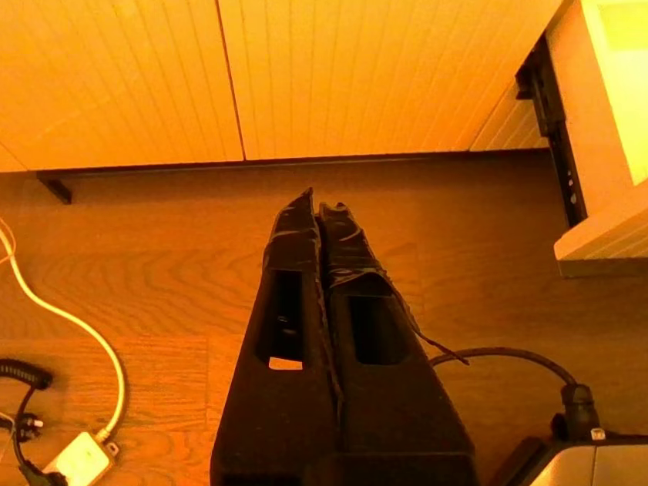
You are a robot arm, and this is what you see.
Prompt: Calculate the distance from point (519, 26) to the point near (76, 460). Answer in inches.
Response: 28.7 inches

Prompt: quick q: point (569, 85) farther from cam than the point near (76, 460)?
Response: no

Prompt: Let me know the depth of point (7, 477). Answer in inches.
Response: 25.5 inches

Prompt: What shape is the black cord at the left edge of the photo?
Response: Coiled, like a spring

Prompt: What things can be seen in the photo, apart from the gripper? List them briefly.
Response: Cabinet fronts, an open drawer, cables, wood-grain floor

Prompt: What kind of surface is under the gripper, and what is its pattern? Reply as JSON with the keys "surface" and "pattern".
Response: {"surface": "floor", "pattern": "wood grain"}

